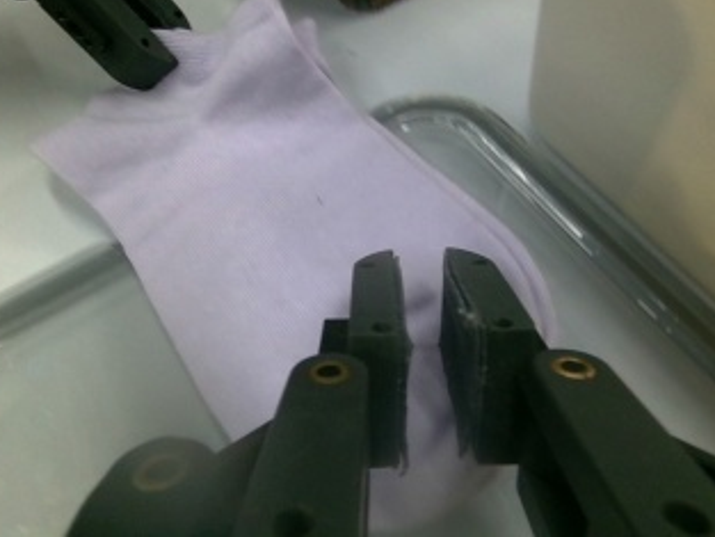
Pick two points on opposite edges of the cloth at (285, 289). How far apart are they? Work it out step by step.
Physical size ≈ 8.6 cm
Opposite edges: (193, 378), (421, 160)
Size in the image = √((421 − 193)² + (378 − 160)²) = 315 px
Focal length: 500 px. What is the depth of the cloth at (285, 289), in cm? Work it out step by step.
Distance from the camera = focal length × physical size / size in the image = 500 × 8.6 / 315 = 13.7 cm
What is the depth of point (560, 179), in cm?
15.0
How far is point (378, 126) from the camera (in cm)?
16.0
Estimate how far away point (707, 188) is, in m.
0.109
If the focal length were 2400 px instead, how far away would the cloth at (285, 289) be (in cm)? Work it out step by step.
Distance from the camera = focal length × physical size / size in the image = 2400 × 8.6 / 315 = 65.5 cm
